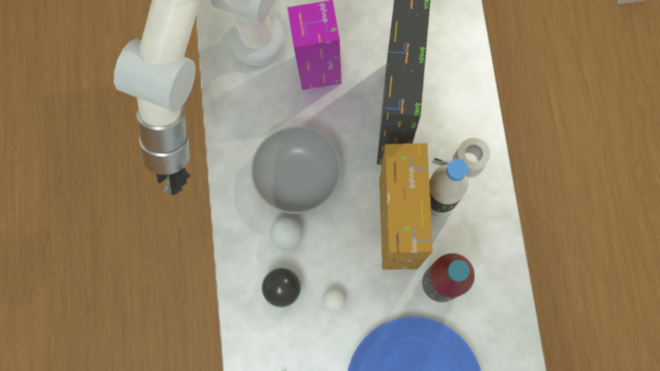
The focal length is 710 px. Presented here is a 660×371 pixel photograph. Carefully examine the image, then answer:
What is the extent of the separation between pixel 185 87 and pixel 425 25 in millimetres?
352

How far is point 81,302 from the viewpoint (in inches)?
75.16

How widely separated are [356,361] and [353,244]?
0.657 ft

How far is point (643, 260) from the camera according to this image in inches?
74.31

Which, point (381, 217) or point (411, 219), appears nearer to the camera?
point (411, 219)

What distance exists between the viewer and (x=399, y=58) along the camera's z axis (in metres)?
1.015

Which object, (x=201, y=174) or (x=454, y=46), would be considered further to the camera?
(x=201, y=174)

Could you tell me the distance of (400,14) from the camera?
1029mm

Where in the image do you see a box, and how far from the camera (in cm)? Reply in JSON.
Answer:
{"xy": [404, 73], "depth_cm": 100.9}

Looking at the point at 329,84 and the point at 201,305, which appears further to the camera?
the point at 201,305

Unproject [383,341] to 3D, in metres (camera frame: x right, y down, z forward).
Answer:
(0.090, 0.263, 1.204)

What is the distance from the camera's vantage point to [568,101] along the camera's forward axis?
1.989 metres

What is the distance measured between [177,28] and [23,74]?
1.335 metres

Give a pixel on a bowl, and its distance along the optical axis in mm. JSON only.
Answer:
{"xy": [295, 170], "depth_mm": 1282}

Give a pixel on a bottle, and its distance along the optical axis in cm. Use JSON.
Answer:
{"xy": [448, 277], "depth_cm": 105.2}

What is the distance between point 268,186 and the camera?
1.266 m

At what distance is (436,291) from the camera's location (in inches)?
43.54

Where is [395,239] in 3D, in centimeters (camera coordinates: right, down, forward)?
(9.4, 7.7, 101.5)

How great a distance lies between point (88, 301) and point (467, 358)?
3.720ft

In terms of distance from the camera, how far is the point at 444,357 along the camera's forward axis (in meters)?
1.201
